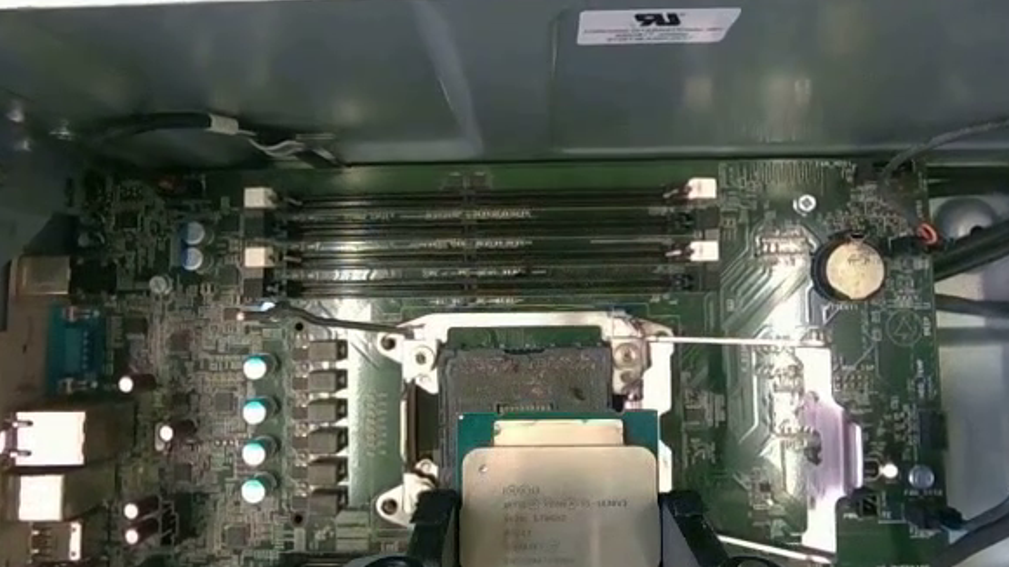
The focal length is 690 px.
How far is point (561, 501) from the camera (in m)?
0.150
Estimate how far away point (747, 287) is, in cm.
23.9
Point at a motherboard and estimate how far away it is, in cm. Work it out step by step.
Position in the image: (745, 301)
Edge pixels: (83, 417), (938, 390)
Span in pixels = sqrt((938 - 83)^2 + (417 - 390)^2) = 855 px
Actual span: about 28.3 cm
Distance = focal length * actual span / span in pixels = 690 * 28.3 / 855 = 22.8 cm
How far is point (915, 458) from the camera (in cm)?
23.4
